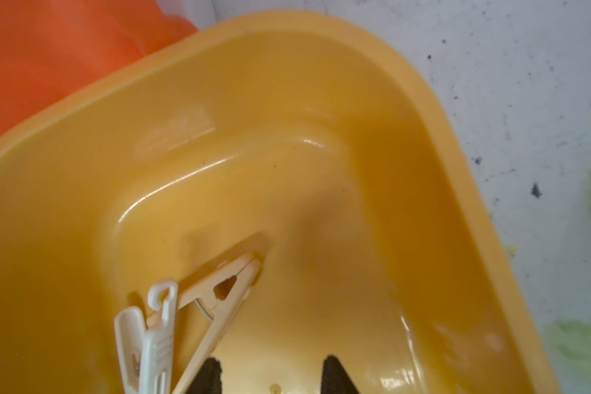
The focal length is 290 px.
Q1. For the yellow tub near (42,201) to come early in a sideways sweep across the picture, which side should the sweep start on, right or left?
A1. Left

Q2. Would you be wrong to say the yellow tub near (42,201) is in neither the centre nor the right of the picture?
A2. No

